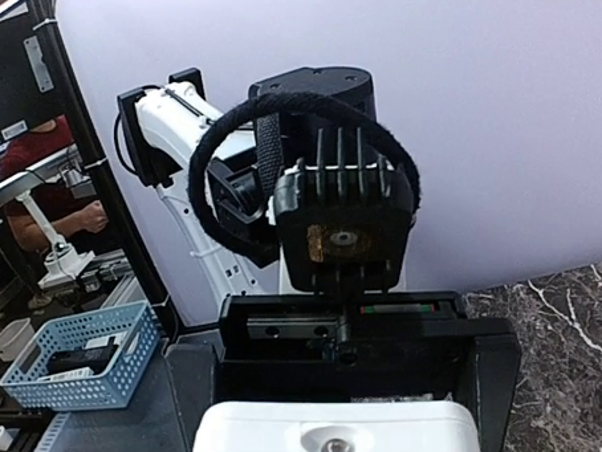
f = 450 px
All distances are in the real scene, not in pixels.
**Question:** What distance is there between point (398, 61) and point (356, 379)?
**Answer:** Around 54.7 cm, point to point.

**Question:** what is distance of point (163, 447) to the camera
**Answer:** 57.8 cm from the camera.

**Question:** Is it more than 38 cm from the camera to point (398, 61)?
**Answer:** yes

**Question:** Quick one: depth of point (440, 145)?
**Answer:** It's 65.7 cm away.

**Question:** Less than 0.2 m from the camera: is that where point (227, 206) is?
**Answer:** no

